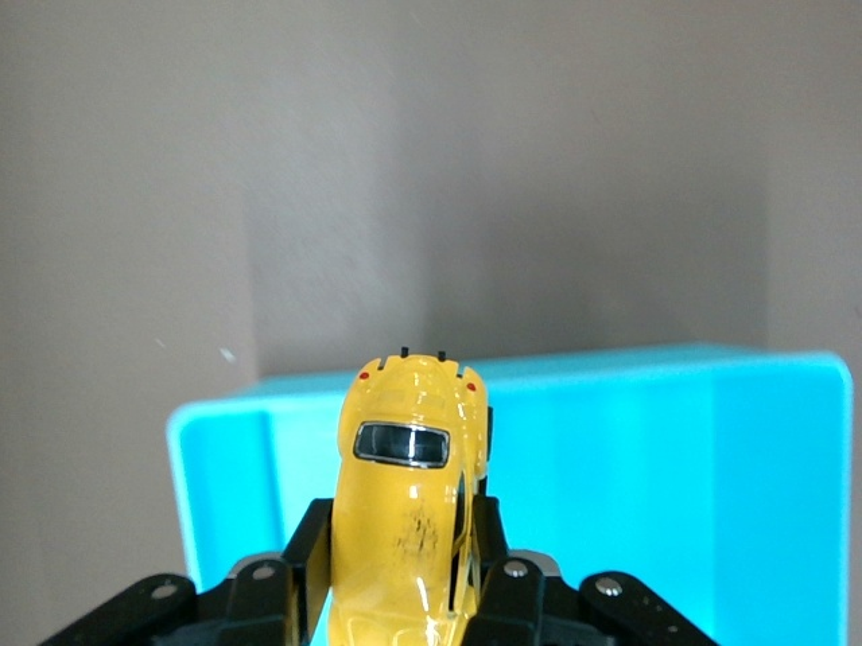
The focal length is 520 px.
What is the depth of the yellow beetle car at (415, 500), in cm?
14.6
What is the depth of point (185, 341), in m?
0.324
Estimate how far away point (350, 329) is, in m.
0.329
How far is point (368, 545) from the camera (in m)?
0.140
